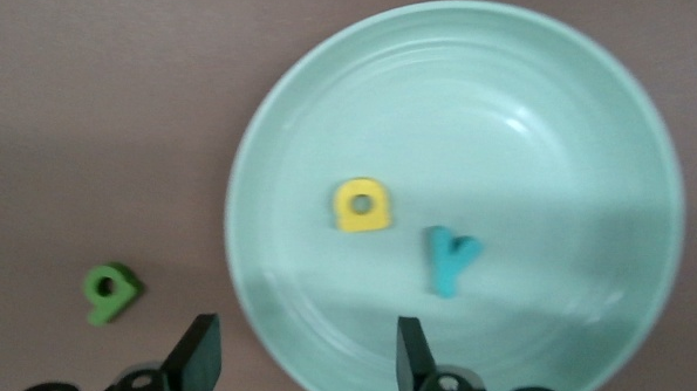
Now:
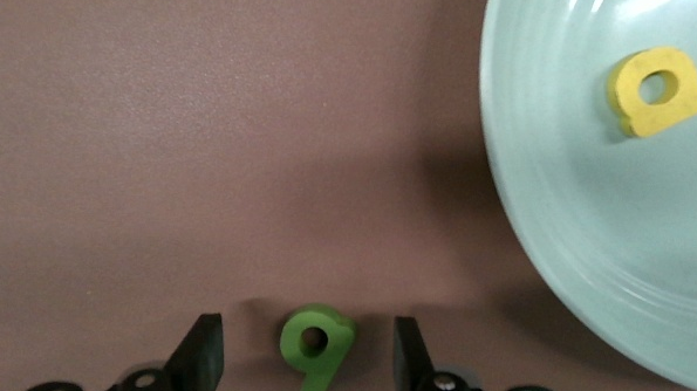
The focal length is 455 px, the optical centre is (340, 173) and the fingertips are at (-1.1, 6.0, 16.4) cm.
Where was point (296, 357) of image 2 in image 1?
[91, 293]
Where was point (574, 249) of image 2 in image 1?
[281, 285]
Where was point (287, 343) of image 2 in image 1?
[87, 283]
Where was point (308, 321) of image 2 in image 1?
[106, 273]
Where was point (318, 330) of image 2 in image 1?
[111, 280]
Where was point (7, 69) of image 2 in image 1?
out of view
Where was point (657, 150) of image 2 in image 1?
[353, 242]
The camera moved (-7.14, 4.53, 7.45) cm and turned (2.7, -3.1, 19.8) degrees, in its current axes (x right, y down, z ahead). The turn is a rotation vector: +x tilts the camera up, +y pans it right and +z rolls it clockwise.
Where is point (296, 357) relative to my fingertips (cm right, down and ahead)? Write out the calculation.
Same point in image 1: (91, 293)
Lens distortion: small
With the camera's turn undone = (91, 293) rotated by (-2.7, 3.1, -19.8) degrees = (176, 386)
Disparity in x = 176 - 296 = -120 px
Pixels from centre = 176 - 340 = -164 px
Depth = (focal length · move right - pixels from centre · move ahead) / disparity = (455 · (-7.14) - (-164) · 7.45) / (-120) = (-3248.7 - (-1221.8)) / (-120) = -2026.9 / (-120) = 16.9 cm
Right of the camera = (x - centre x) · depth / focal length = (296 - 340) · 16.9 / 455 = -1.6 cm
Down from the camera = (y - centre y) · depth / focal length = (357 - 173) · 16.9 / 455 = 6.8 cm
From the fingertips = (right, down, depth) - fingertips = (-1.6, 6.8, 16.9) - (-1.1, 6.0, 16.4) = (-0.5, 0.8, 0.5) cm
Between the fingers? yes
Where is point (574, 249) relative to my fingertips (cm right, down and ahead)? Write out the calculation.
Same point in image 1: (281, 285)
Lens distortion: small
With the camera's turn undone = (281, 285) rotated by (-2.7, 3.1, -19.8) degrees = (350, 317)
Disparity in x = 350 - 574 = -224 px
Pixels from centre = 350 - 340 = 10 px
Depth = (focal length · move right - pixels from centre · move ahead) / disparity = (455 · (-7.14) - 10 · 7.45) / (-224) = (-3248.7 - 74.5) / (-224) = -3323.2 / (-224) = 14.8 cm
Right of the camera = (x - centre x) · depth / focal length = (574 - 340) · 14.8 / 455 = 7.6 cm
Down from the camera = (y - centre y) · depth / focal length = (249 - 173) · 14.8 / 455 = 2.5 cm
From the fingertips = (right, down, depth) - fingertips = (7.6, 2.5, 14.8) - (-1.1, 6.0, 16.4) = (8.7, -3.5, -1.6) cm
Between the fingers? no
